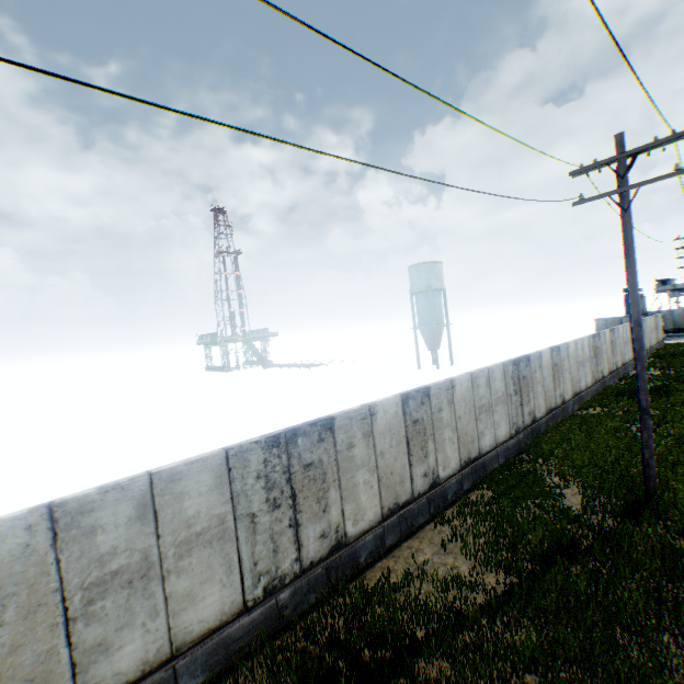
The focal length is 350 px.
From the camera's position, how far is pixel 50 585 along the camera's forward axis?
183 inches

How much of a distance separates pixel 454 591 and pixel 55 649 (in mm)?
6831

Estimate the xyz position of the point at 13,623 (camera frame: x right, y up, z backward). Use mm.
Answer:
(-4112, -3520, -4408)

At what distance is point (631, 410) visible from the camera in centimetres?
1702

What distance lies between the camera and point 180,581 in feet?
18.6

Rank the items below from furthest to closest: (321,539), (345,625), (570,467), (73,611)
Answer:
1. (570,467)
2. (321,539)
3. (345,625)
4. (73,611)

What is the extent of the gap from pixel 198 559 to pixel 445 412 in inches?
298

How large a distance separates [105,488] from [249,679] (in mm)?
4051

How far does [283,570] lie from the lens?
6905 millimetres

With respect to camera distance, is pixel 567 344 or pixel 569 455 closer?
pixel 569 455

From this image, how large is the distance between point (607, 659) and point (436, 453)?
5.41 meters

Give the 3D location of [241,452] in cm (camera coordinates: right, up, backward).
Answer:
(-185, -203, -647)

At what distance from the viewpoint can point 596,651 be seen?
17.6 ft

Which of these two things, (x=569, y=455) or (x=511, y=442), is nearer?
(x=569, y=455)

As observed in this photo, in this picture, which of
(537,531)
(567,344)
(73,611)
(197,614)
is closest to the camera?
(73,611)

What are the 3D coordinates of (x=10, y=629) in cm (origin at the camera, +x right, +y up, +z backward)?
(-413, -359, -439)

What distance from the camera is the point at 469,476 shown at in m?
11.4

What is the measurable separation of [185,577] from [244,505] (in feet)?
4.37

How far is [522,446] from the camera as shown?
14090 millimetres

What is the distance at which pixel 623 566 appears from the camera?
7.31 metres

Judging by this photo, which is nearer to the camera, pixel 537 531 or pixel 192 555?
pixel 192 555

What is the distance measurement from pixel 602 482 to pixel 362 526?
301 inches

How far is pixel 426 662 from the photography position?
5879mm
